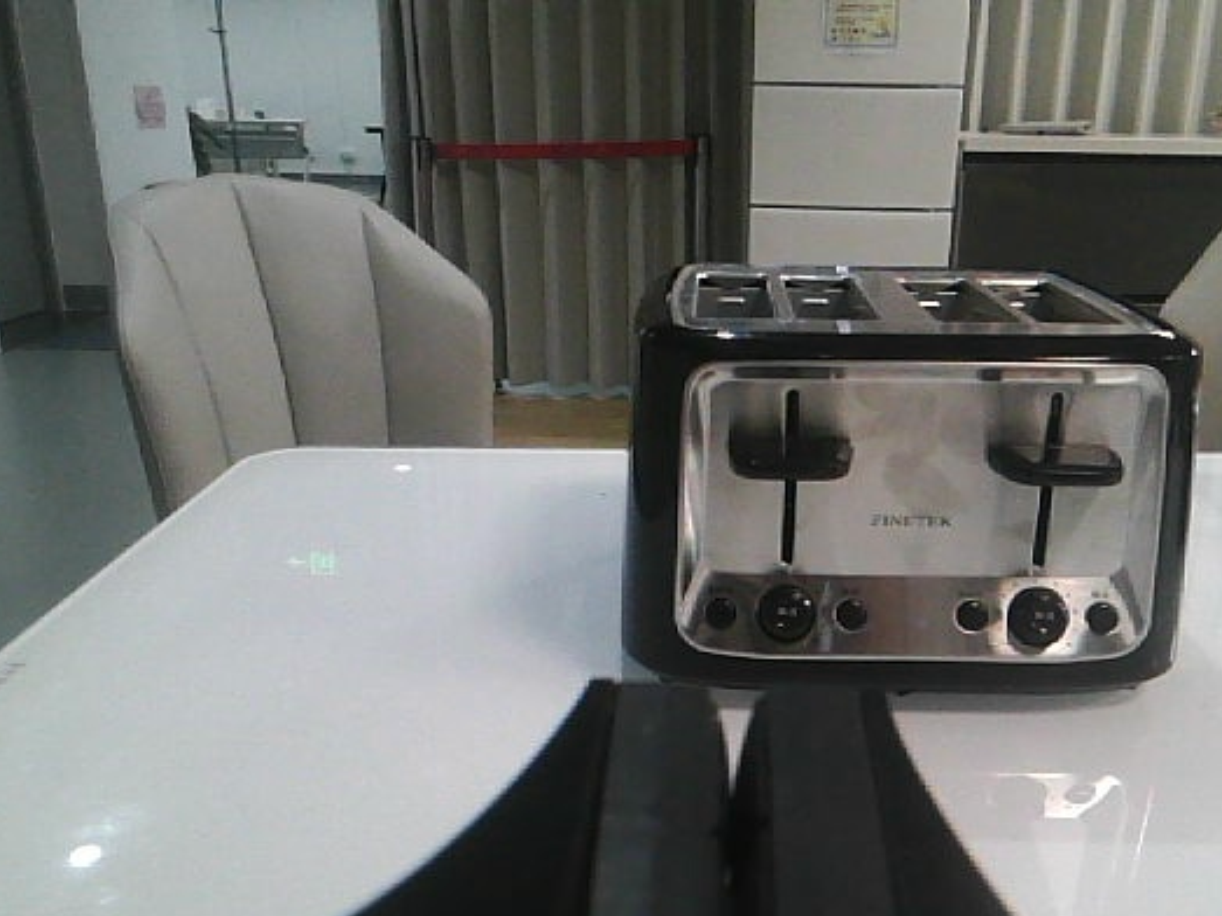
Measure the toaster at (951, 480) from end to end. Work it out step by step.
Physical size ≈ 25.0 cm
Opposite edges: (631, 472), (1187, 486)
Size in the image = √((1187 - 631)² + (486 - 472)²) = 556 px
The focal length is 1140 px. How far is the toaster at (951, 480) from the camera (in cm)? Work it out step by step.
Depth = focal length · physical size / size in the image = 1140 · 25.0 / 556 = 51.3 cm
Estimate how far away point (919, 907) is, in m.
0.083
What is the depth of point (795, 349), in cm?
49.8
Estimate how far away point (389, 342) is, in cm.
165.9
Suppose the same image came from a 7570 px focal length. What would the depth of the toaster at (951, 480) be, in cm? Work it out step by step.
Depth = focal length · physical size / size in the image = 7570 · 25.0 / 556 = 340.4 cm
